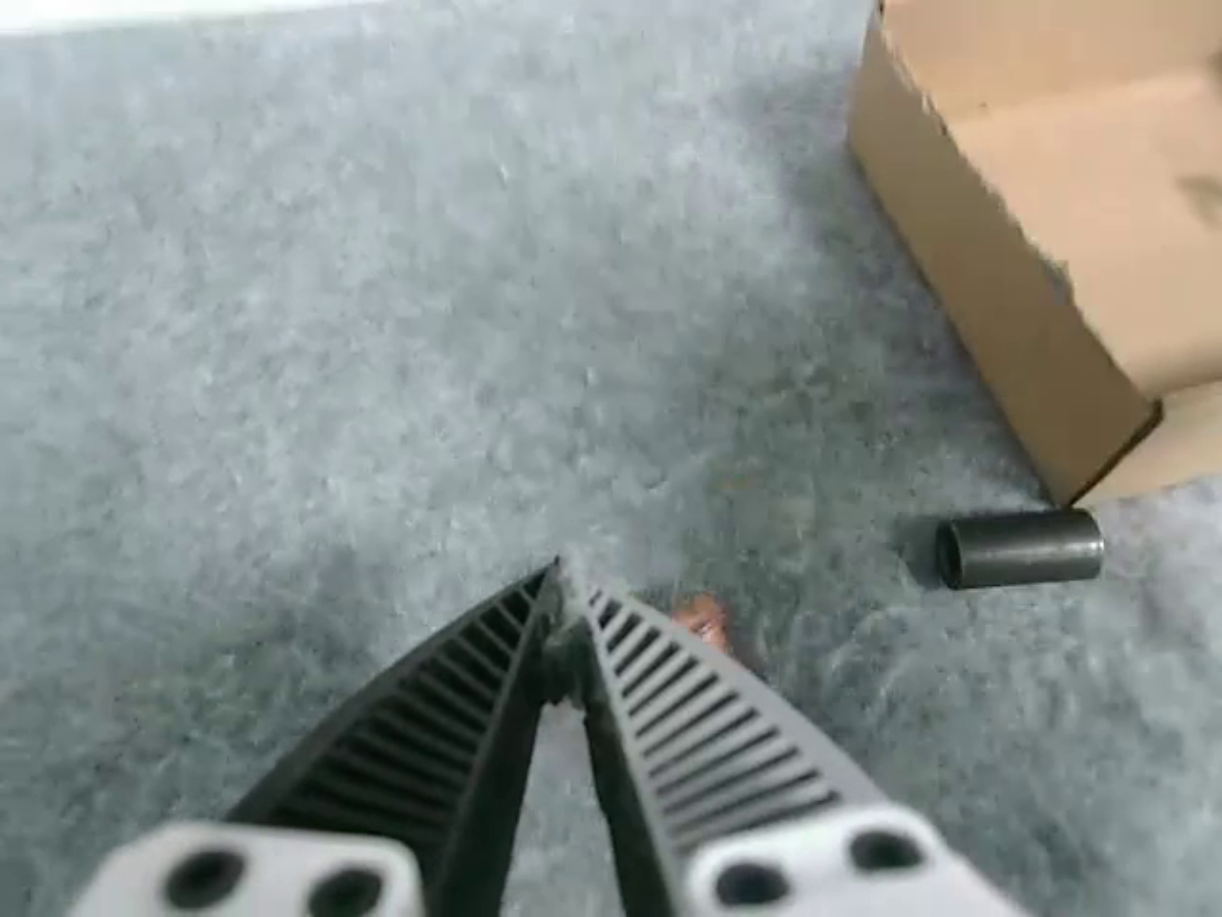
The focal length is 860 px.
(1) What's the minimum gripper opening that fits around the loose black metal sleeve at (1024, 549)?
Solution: About 1.7 cm, judging by the image.
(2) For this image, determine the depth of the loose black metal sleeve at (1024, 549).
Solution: The camera is 20.5 cm from the loose black metal sleeve at (1024, 549).
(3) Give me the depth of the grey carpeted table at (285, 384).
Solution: It's roughly 25.5 cm from the lens.
